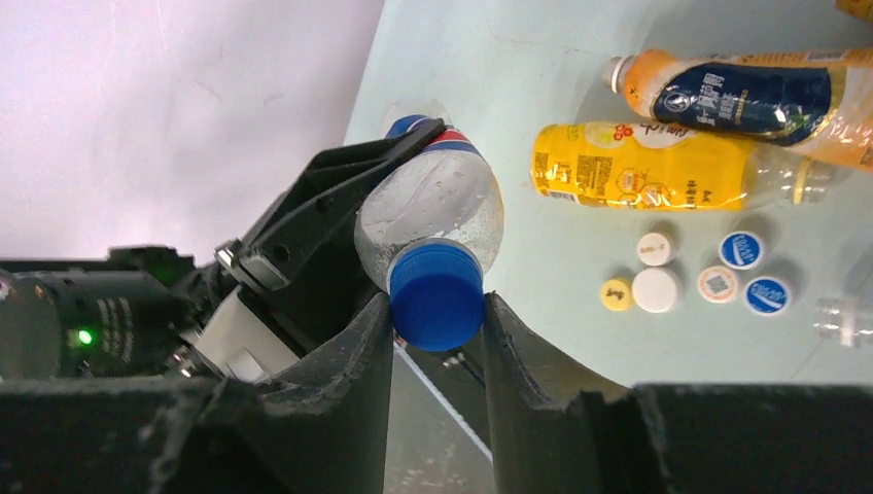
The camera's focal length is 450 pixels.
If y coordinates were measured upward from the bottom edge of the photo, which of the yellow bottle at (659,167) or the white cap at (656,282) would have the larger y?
the yellow bottle
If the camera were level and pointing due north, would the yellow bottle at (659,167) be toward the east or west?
east
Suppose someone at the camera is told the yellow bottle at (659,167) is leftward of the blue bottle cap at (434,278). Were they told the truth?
no
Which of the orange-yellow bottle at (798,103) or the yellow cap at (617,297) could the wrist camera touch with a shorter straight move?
the orange-yellow bottle
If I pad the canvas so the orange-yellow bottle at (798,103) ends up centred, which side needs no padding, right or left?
left
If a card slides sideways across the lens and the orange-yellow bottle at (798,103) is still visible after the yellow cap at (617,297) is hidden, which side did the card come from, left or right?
left
